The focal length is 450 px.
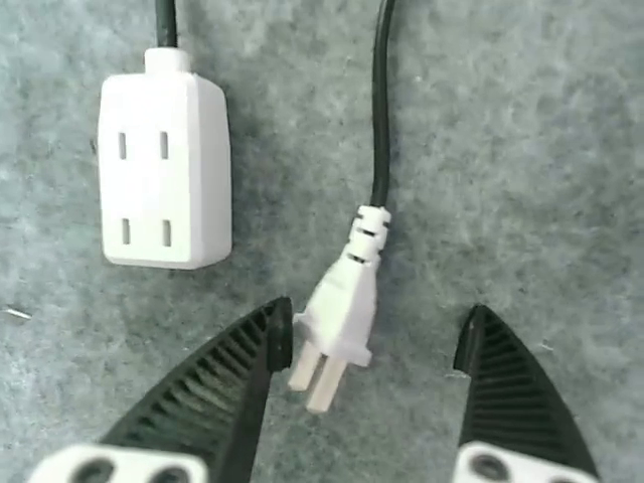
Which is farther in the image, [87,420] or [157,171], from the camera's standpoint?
[87,420]

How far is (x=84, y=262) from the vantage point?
5.73 inches

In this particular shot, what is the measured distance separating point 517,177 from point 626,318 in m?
0.042

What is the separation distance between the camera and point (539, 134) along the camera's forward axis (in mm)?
109

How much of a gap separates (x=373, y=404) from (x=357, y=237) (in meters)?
0.049

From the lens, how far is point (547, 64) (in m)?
0.107

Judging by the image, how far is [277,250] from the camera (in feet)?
0.423

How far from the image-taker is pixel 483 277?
11.6 cm

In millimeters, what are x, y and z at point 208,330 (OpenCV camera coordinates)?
(-37, 27, 137)

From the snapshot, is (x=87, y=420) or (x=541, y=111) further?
(x=87, y=420)

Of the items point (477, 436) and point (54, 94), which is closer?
point (477, 436)

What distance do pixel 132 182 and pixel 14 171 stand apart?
6.3cm

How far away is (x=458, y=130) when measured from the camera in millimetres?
113

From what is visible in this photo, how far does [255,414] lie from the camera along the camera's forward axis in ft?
0.330

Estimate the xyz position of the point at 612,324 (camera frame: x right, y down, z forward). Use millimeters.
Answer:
(67, 20, 110)

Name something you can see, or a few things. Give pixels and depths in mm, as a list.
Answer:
- white two-prong plug (341, 303): 111 mm

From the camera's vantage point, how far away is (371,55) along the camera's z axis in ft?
0.381
